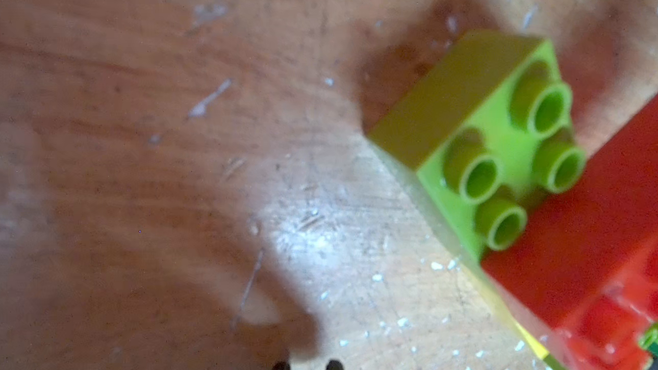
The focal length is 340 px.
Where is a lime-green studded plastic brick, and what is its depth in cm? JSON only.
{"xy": [477, 137], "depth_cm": 6.2}
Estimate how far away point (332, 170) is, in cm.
7.7
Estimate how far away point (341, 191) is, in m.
0.08
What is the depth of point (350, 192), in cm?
8.1
